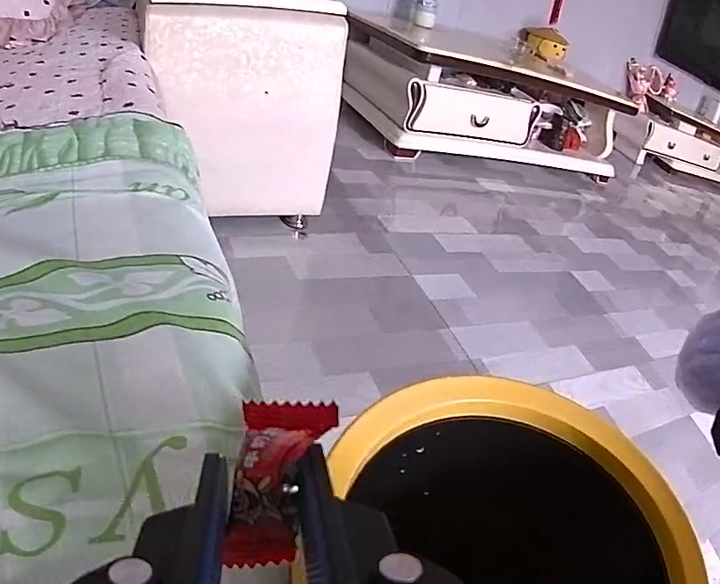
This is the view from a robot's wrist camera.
camera range to the TV cabinet at 488,98	1.99 m
camera range to the yellow-rimmed black trash bin at 672,511	0.31 m
camera range to the red candy wrapper at 272,485	0.11 m
camera range to the white nightstand at 250,89	1.14 m
camera range to the spot at pixel 73,323	0.34 m
camera range to the spot at pixel 384,266	1.40 m
the spot at pixel 334,252 camera range	1.40 m
